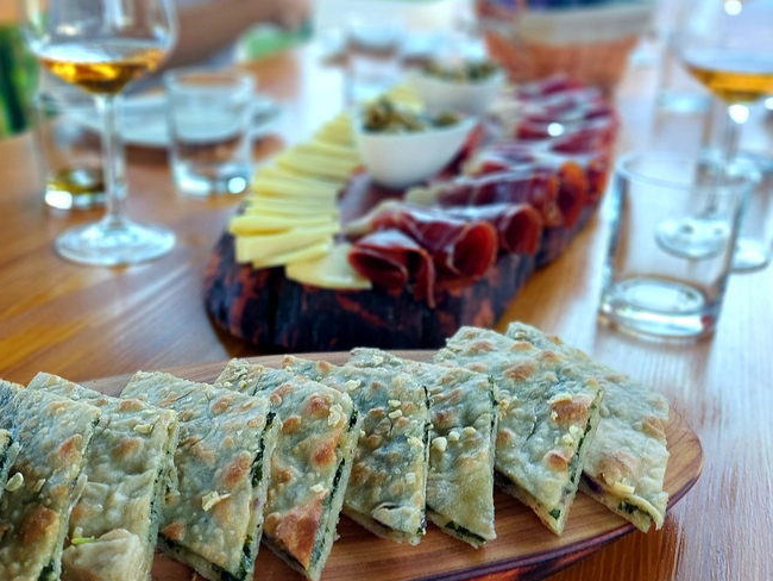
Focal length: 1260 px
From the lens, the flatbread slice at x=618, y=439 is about 560 mm away.
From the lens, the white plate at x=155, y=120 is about 1045 mm away.
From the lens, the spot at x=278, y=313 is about 693 mm away.
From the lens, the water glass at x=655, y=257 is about 713 mm away.
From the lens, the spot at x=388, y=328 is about 682 mm away.
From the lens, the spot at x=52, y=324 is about 712 mm away.
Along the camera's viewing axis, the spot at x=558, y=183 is 782 mm out.
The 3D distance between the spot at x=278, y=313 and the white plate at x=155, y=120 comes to 400 mm.
